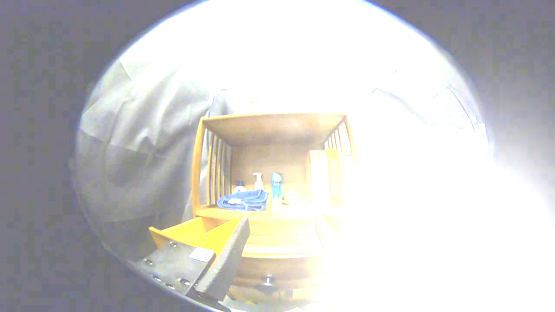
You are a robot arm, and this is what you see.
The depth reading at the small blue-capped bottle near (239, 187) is 29 in.
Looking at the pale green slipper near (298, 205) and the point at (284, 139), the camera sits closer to the pale green slipper near (298, 205).
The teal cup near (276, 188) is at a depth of 28 in.
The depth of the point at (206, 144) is 39 in.
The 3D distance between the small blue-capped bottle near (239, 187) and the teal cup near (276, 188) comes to 8 in.
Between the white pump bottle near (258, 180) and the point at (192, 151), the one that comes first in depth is the white pump bottle near (258, 180).
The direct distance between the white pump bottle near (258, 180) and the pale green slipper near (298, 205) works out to 14 in.
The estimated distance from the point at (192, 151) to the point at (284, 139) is 33 in.
